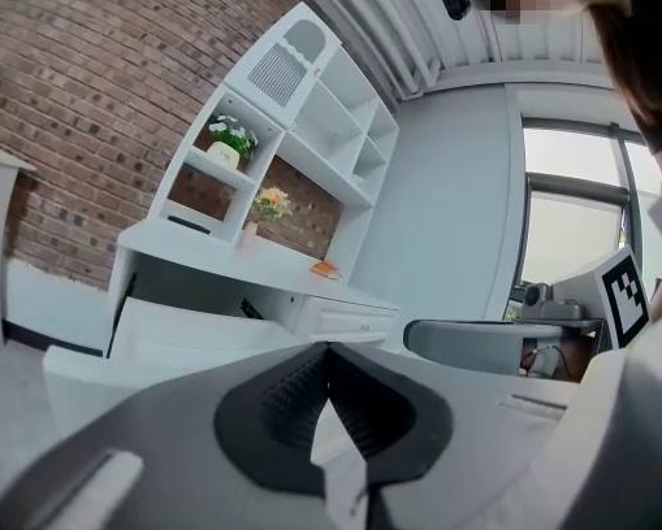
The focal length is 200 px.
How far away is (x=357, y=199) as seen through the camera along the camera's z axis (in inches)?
45.53

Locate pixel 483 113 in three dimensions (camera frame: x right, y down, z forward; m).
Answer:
(1.250, -1.195, 1.088)

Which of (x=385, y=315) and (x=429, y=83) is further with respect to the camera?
(x=429, y=83)

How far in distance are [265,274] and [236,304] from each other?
37.6cm

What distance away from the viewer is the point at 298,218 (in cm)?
119.3

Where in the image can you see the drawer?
[171,337]

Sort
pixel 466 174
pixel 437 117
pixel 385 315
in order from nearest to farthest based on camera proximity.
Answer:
pixel 385 315, pixel 466 174, pixel 437 117

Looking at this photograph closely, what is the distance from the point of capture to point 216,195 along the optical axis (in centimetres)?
81.8

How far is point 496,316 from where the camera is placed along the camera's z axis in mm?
887

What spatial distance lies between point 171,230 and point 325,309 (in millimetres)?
463

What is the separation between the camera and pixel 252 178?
0.677m

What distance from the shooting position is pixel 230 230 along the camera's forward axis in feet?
2.235

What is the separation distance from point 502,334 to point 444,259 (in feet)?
3.972

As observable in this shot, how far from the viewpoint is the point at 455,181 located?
3.859ft

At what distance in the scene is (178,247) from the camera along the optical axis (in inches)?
12.56

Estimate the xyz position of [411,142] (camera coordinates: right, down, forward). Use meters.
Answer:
(0.716, -1.065, 1.463)

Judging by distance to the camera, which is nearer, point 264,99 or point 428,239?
point 264,99

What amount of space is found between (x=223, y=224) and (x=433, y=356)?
34.62 inches
